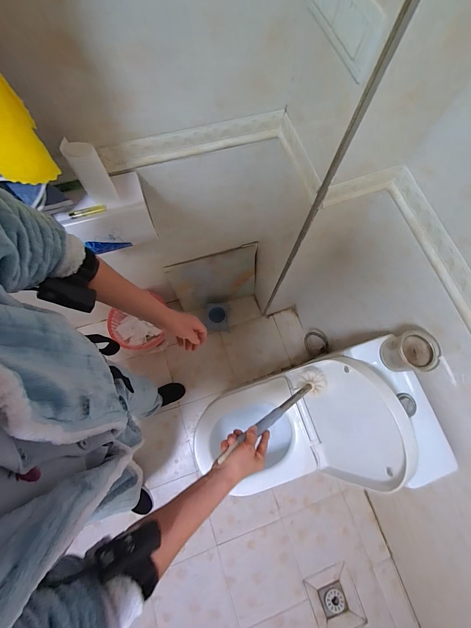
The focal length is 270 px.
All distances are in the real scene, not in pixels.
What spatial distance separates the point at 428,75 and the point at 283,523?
1539 millimetres

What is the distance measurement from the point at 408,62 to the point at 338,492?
4.767 feet

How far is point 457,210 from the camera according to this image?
0.523 m

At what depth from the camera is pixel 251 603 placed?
1.132 m

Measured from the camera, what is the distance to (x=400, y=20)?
1.055ft

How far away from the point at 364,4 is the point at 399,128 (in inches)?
7.50

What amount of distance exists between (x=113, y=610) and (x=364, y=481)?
0.640m

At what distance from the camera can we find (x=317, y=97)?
1.951 ft

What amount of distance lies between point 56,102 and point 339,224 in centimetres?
71.6

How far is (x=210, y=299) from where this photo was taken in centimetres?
140.2

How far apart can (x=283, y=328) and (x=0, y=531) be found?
1.350 metres

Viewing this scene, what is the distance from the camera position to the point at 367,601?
3.766 ft

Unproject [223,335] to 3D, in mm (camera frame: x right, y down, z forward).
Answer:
(-64, 117, 1453)

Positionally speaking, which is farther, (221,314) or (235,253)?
(221,314)

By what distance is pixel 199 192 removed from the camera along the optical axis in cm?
81.1

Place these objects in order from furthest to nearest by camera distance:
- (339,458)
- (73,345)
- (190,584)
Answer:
(190,584)
(339,458)
(73,345)

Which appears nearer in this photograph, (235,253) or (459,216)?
(459,216)

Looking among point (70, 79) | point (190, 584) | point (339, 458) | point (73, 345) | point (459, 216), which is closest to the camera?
point (73, 345)

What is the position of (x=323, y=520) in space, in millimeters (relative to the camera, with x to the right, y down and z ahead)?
(393, 920, 1211)

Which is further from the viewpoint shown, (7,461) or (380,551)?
(380,551)

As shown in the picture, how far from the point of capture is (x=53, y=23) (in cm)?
37.2

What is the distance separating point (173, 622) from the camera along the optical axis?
3.639 feet

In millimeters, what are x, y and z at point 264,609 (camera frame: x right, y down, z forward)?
(121, 1228, 1128)
